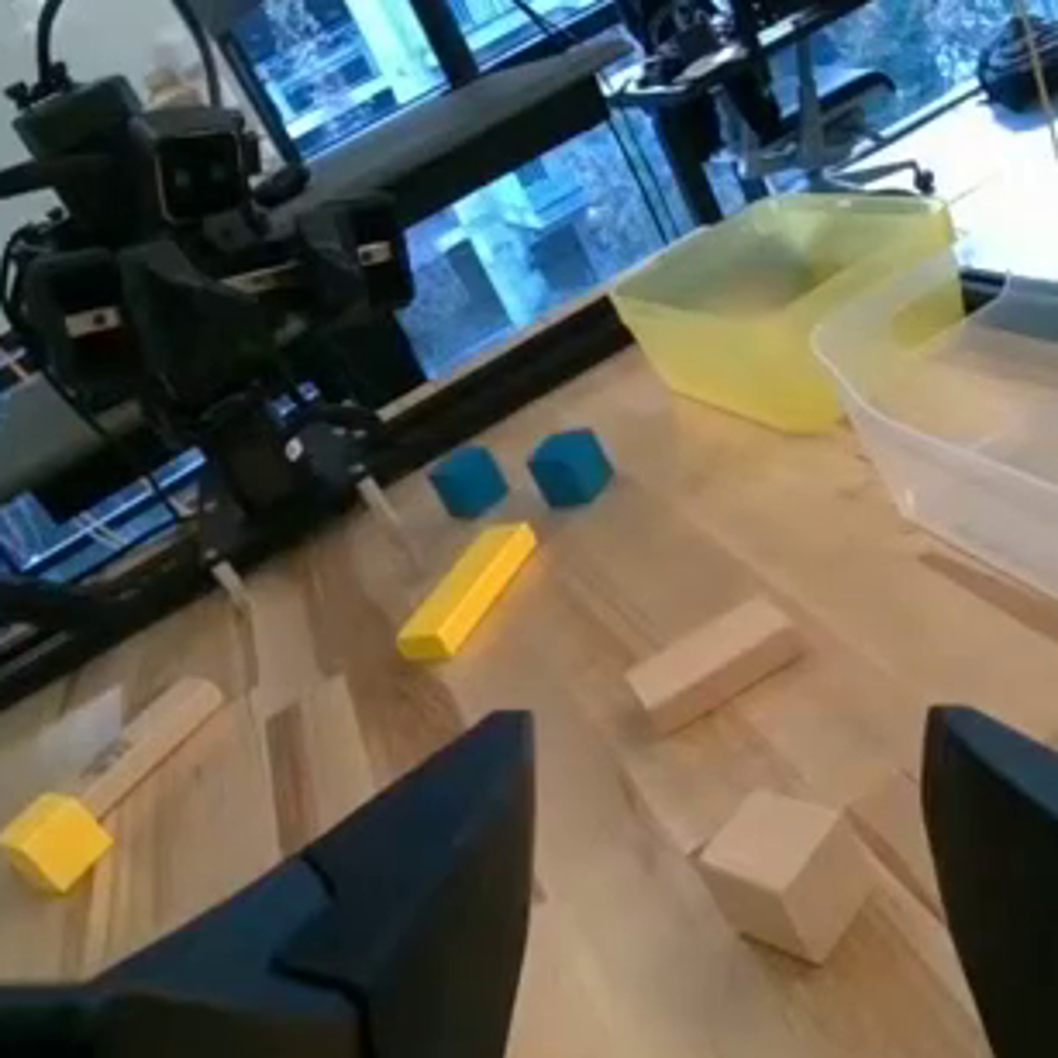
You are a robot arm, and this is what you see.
**If this image were displayed mirrored, would the yellow bin near (697, 318) show up on the left or right half?
A. right
B. left**
B. left

**If the yellow bin near (697, 318) were pushed a little toward the left edge of the frame, would it get farther from the centre?
A. no
B. yes**
A. no

